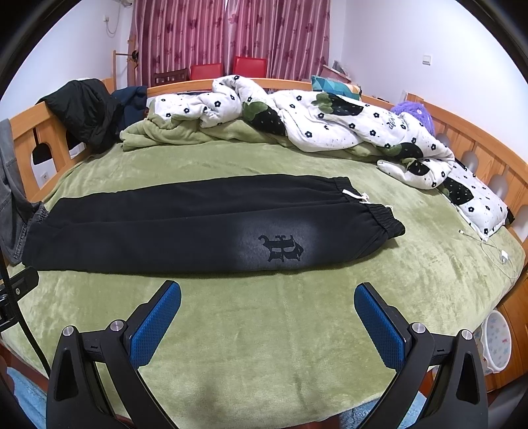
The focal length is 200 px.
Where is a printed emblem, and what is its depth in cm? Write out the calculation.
Location: (280, 247)
Endpoints: (266, 248), (303, 248)
Apparent size = 303 - 266 = 37 px
Real size ≈ 6.2 cm
Distance = focal length × real size / apparent size = 200 × 6.2 / 37 = 33.5 cm
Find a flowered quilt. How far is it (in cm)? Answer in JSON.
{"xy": [330, 122], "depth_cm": 69.9}
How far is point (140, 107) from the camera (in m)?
0.812
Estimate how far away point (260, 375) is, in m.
0.204
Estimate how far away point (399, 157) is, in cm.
65.5
